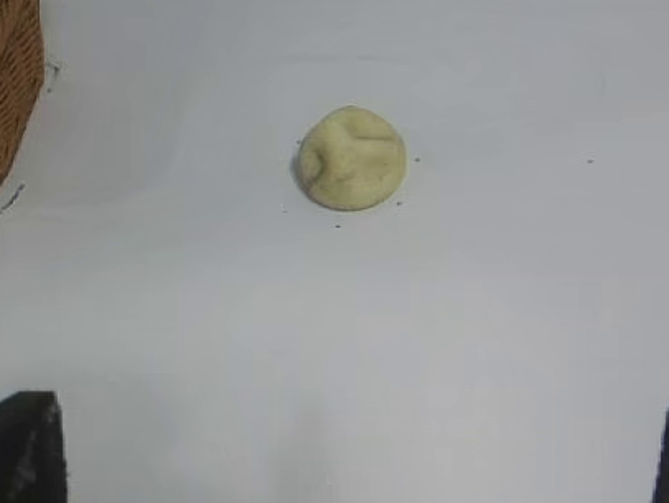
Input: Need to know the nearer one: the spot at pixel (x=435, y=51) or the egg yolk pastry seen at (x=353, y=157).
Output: The egg yolk pastry seen at (x=353, y=157).
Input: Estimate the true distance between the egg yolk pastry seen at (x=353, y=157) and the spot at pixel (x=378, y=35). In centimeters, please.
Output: 16.1 cm.
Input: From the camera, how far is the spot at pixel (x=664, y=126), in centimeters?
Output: 51.2 cm.
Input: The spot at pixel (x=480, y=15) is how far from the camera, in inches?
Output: 23.4 in.
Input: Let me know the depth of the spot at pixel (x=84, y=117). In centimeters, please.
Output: 55.7 cm.
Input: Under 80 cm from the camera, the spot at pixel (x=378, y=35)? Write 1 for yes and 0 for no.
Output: 1
